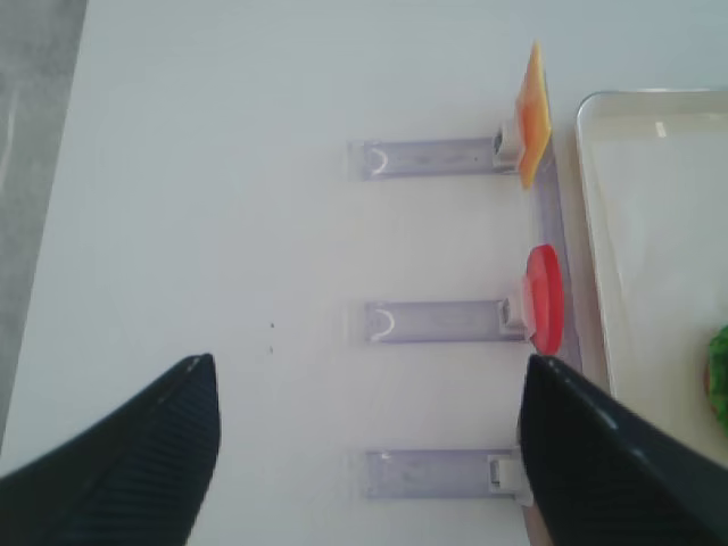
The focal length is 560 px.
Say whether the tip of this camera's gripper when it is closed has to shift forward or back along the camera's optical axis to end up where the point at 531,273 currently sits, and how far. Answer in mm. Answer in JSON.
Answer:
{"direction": "forward", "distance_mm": 293}

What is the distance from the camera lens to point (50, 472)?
0.074m

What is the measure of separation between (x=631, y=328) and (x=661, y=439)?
405mm

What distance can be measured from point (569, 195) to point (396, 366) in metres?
0.212

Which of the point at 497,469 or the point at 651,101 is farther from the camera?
the point at 651,101

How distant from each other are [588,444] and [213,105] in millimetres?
511

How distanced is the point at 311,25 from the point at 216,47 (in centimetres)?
9.6

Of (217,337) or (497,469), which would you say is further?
(217,337)

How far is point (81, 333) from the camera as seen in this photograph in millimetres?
472

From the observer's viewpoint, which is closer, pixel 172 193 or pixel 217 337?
pixel 217 337

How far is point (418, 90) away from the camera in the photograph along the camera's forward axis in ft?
1.733

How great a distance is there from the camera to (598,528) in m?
0.085

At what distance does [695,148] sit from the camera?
19.44 inches

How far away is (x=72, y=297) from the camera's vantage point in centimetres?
48.3

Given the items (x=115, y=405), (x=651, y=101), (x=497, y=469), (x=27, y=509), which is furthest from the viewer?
(x=651, y=101)

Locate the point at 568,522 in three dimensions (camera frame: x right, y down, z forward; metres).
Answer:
(0.035, 0.047, 0.096)

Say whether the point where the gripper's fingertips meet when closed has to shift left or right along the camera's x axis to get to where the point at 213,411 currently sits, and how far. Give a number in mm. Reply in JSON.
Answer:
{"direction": "left", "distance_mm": 33}

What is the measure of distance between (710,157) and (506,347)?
24.9 centimetres

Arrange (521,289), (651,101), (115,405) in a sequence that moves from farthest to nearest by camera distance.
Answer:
(651,101) > (115,405) > (521,289)

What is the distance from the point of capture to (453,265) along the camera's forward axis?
18.62 inches

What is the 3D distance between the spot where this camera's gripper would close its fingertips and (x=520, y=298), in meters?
0.315

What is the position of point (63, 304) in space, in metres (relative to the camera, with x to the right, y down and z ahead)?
(-0.259, 0.047, 0.482)

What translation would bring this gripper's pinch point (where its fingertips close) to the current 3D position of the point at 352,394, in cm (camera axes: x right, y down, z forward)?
(-1.2, 8.7, 32.2)

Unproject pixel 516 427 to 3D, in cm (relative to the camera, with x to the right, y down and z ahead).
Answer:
(11.2, 13.2, 41.5)

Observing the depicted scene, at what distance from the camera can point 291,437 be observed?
0.435 meters

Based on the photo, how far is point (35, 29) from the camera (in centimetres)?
56.2

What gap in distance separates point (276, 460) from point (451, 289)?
0.193m
